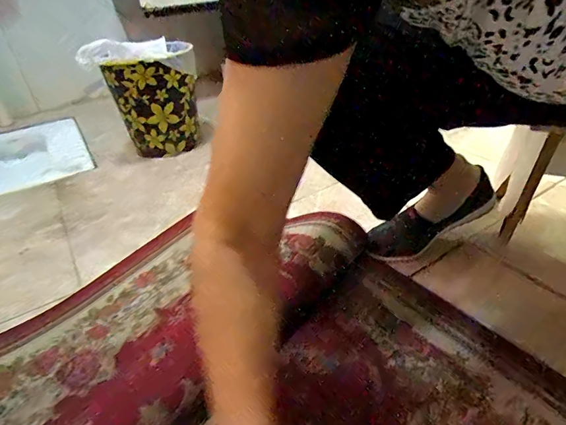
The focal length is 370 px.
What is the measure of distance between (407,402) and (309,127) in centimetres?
36.0

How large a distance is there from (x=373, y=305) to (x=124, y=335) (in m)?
0.348

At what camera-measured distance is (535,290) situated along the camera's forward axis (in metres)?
0.596

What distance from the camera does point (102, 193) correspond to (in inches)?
35.41

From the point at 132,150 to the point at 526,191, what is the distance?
0.986 meters

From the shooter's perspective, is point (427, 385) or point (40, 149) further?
point (40, 149)

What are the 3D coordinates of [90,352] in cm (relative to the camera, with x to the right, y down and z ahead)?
(-25.7, 18.6, 48.9)

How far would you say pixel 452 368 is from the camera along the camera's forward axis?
460 millimetres

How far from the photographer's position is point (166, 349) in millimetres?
450

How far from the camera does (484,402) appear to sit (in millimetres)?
421

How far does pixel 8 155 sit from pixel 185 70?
845mm

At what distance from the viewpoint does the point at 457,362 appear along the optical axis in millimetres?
464

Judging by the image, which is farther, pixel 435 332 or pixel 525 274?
pixel 525 274

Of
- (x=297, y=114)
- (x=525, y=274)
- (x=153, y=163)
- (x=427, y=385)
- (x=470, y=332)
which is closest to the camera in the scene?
(x=297, y=114)

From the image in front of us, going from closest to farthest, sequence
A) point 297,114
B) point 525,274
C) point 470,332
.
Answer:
point 297,114, point 470,332, point 525,274

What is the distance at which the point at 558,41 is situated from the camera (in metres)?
0.199

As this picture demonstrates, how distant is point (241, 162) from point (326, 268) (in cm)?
32.9

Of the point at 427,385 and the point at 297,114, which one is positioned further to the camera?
the point at 427,385

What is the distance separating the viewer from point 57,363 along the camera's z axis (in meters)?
0.479

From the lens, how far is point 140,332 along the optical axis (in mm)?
498

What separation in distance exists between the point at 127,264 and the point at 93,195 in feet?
1.053

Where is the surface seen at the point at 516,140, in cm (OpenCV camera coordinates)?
(41.4, -12.7, 65.0)

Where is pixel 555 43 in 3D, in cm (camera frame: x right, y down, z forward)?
(14.9, -9.2, 20.0)
